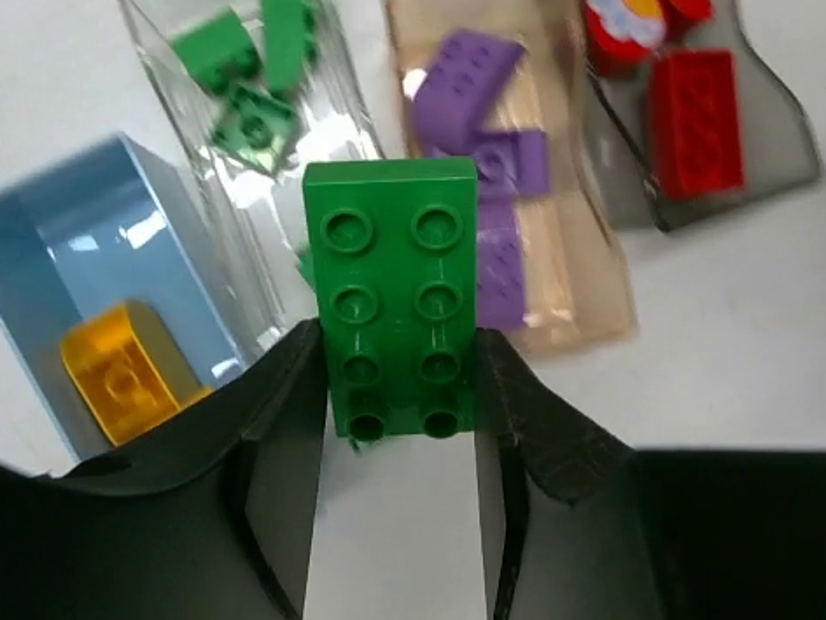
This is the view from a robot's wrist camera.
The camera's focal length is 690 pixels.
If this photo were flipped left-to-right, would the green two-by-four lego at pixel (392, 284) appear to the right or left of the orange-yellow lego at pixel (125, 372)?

left

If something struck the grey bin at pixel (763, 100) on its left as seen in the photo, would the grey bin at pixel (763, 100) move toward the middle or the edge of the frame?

the edge

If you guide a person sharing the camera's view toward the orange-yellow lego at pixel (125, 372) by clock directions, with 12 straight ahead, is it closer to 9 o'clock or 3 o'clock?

9 o'clock

